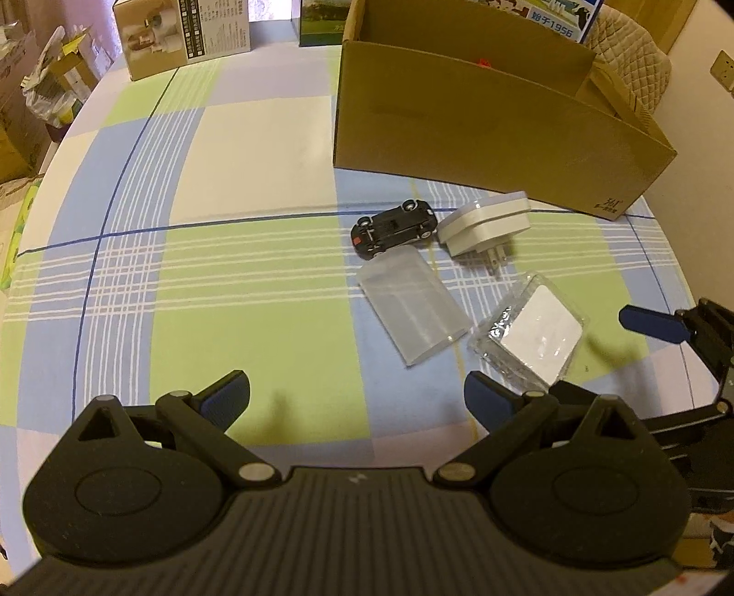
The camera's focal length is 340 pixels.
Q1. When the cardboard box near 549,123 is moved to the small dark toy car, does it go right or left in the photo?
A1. Left

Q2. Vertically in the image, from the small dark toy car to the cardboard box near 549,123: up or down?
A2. Up

